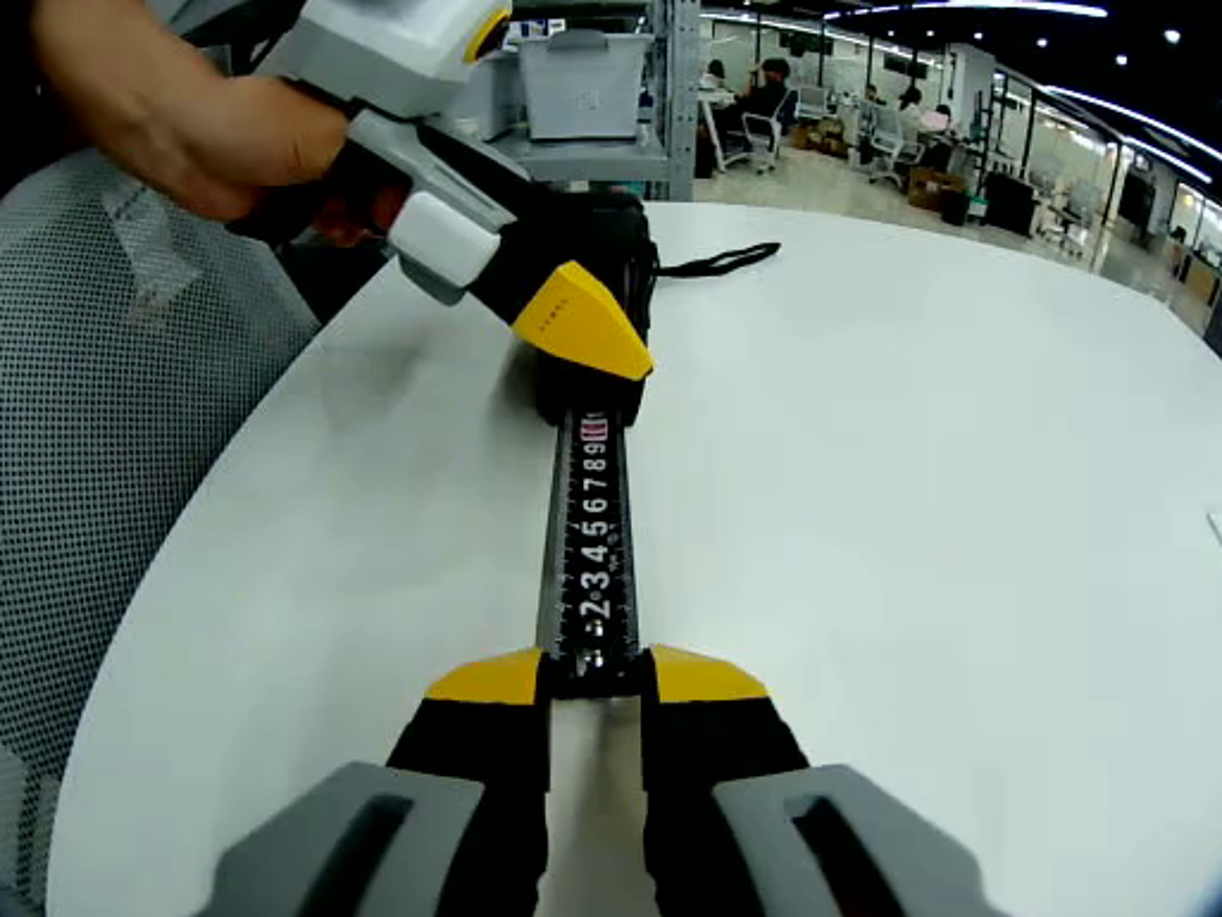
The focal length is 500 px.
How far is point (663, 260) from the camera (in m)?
0.35
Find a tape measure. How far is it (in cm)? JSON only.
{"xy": [589, 634], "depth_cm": 11.9}
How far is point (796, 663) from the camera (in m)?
0.13
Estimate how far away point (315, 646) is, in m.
0.13
